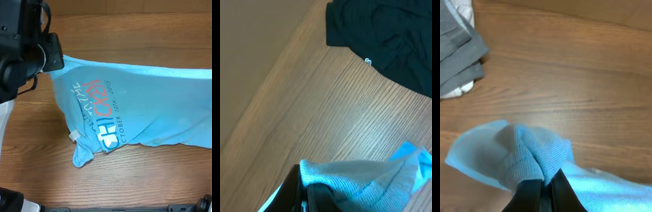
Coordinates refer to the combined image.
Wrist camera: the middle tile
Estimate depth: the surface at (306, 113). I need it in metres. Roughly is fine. 0.59 metres
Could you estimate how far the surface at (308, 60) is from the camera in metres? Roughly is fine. 0.63 metres
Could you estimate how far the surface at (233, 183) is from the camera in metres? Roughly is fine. 0.64 metres
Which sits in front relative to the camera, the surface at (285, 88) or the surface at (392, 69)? the surface at (392, 69)
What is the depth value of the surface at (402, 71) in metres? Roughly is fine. 0.49 metres
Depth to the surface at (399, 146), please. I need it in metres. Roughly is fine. 0.46 metres
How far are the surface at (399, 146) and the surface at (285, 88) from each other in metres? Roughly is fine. 0.39 metres
